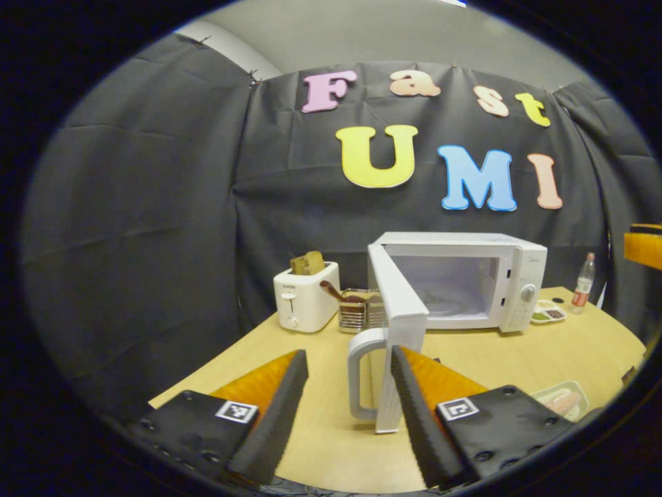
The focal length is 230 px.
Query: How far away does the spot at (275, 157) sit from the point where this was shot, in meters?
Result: 0.889 m
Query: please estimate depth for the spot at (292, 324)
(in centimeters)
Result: 56.3 cm
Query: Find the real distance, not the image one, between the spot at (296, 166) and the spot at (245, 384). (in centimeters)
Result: 94.3 cm
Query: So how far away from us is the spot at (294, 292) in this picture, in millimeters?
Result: 545 mm
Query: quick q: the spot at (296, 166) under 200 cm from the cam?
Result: yes
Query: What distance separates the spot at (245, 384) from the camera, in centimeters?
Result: 10.0 cm
